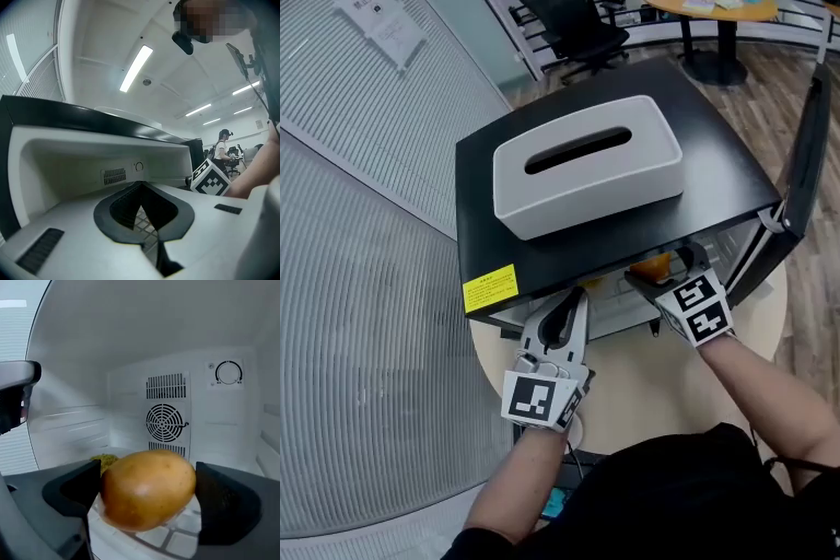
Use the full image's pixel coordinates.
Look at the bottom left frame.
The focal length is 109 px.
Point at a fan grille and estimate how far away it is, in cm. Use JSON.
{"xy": [165, 422], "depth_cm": 21.8}
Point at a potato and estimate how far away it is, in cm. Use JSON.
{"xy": [147, 489], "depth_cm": 5.7}
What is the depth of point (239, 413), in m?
0.156
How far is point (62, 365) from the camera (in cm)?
19.1
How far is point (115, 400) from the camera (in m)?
0.298
